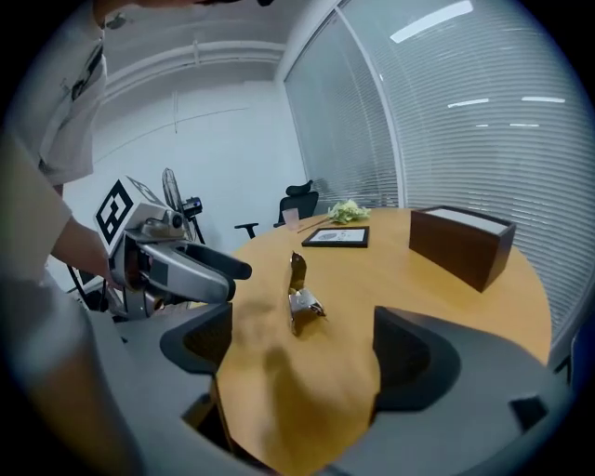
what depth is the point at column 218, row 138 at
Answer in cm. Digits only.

128.6

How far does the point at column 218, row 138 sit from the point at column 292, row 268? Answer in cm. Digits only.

190.1

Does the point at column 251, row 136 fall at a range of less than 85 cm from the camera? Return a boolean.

False

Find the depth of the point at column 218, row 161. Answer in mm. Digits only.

1348

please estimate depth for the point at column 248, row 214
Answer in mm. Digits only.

1608

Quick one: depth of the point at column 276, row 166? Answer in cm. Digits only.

158.0

